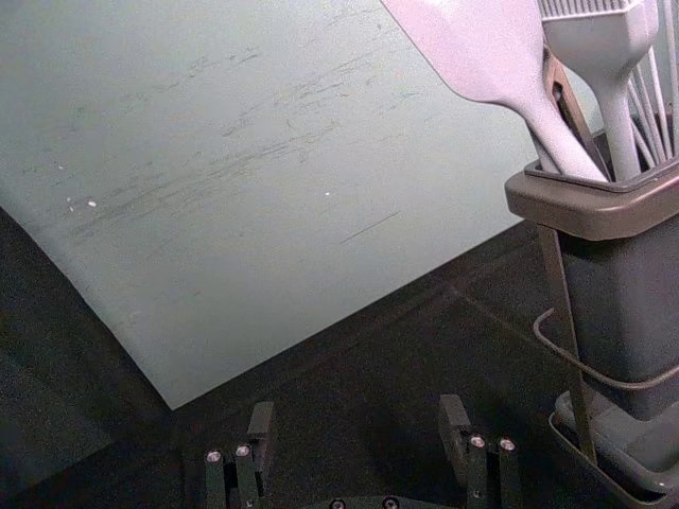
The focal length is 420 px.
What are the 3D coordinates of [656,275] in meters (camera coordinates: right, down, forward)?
(0.119, 0.010, 0.156)

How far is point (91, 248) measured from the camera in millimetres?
597

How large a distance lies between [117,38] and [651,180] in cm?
61.4

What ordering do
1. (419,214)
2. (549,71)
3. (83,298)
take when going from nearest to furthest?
(549,71)
(83,298)
(419,214)

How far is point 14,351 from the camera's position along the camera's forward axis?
1.704 feet

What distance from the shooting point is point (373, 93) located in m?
0.672

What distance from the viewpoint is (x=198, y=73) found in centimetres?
58.1

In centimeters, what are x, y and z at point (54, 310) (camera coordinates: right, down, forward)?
(-37.4, 8.1, 54.1)

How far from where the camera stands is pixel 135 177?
1.938 ft

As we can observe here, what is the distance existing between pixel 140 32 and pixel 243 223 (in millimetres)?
292

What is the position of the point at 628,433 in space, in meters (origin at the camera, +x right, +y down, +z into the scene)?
(0.149, 0.096, 0.215)

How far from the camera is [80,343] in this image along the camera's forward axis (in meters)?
0.556

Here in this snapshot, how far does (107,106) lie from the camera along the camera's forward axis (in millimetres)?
556

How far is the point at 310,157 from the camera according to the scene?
0.665 meters

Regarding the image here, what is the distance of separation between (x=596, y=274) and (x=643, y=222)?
1.17 inches

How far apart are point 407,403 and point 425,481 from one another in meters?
0.064

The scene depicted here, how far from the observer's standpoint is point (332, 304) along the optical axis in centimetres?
75.1

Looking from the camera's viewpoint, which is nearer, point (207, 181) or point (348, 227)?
point (207, 181)

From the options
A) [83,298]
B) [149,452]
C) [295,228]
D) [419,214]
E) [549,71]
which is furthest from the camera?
[419,214]

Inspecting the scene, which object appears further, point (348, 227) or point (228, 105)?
point (348, 227)

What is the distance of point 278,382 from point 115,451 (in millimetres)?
162

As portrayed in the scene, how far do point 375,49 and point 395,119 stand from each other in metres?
0.113

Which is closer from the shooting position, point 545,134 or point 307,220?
point 545,134
